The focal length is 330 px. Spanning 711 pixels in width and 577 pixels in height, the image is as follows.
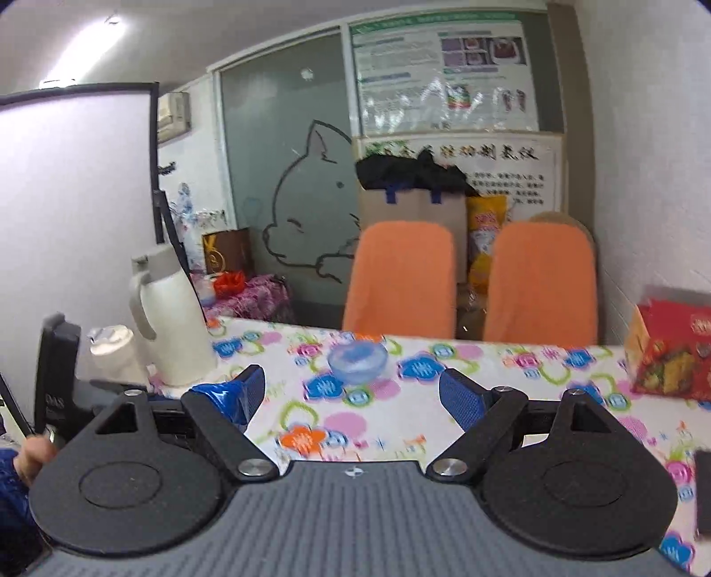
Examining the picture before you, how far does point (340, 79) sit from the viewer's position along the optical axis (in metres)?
1.359

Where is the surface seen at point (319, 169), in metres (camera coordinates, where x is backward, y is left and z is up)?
(-1.600, 0.183, 0.612)

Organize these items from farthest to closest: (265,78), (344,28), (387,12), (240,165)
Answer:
1. (240,165)
2. (265,78)
3. (344,28)
4. (387,12)

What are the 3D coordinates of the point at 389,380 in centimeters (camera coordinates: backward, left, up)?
(-54.3, -5.5, -15.1)

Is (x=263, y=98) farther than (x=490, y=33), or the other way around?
(x=263, y=98)

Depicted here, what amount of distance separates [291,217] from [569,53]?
5.361 feet

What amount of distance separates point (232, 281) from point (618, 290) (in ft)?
5.805

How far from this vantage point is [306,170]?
5.336 ft

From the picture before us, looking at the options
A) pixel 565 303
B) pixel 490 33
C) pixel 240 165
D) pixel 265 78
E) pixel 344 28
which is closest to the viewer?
pixel 565 303

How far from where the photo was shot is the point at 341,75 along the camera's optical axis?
1349mm

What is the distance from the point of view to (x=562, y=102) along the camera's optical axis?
3.352ft

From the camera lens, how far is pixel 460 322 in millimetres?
1215

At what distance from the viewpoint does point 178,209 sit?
2071 millimetres

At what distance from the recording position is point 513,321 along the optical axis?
0.948 meters

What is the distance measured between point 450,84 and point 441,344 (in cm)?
116.2

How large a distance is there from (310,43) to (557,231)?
1.434 m

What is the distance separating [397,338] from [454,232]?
28.95 inches

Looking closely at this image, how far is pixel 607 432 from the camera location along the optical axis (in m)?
0.061

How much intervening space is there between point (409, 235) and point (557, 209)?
2.484 feet

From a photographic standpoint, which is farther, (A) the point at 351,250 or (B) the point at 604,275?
(A) the point at 351,250

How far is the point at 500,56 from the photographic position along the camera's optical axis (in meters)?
1.047

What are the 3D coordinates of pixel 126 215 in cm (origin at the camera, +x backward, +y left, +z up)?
(-66.2, 56.5, 18.5)
